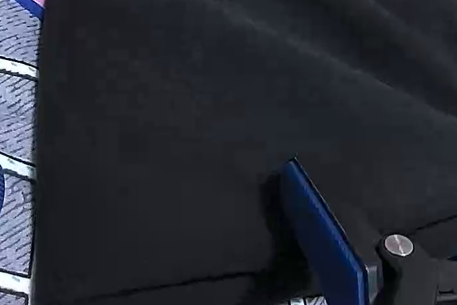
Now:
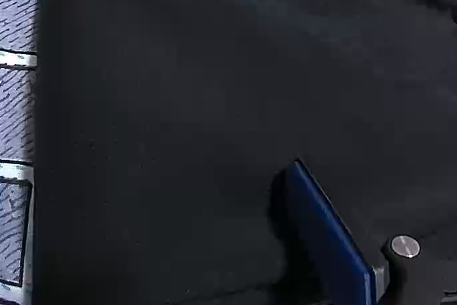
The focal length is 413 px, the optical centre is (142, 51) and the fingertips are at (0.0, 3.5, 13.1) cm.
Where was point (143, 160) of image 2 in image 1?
[136, 162]
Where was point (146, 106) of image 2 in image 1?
[139, 113]
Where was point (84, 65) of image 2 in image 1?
[84, 77]
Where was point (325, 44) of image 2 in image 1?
[314, 57]
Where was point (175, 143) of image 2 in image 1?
[164, 148]
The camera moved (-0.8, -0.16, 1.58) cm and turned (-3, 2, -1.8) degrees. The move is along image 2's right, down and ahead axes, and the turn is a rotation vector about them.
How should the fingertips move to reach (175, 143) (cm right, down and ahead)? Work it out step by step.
Same point in image 1: (164, 148)
Lens distortion: small
Without the rotation = (164, 148) rotated by (3, -2, 1.8) degrees = (147, 126)
Shift in x = 147 - 175 = -28 px
Pixels from centre = 147 - 142 = 5 px
Depth = (focal length × move right - pixels from centre × move ahead) / shift = (413 × (-0.8) - 5 × 1.58) / (-28) = (-330.4 - 7.9) / (-28) = -338.3 / (-28) = 12.1 cm
Right of the camera = (x - centre x) × depth / focal length = (175 - 142) × 12.1 / 413 = 1.0 cm
Down from the camera = (y - centre y) × depth / focal length = (143 - 51) × 12.1 / 413 = 2.7 cm
From the fingertips = (right, down, depth) - fingertips = (1.0, 2.7, 12.1) - (0.0, 3.5, 13.1) = (1.0, -0.8, -1.0) cm
Would closing now pinch that exact spot? yes
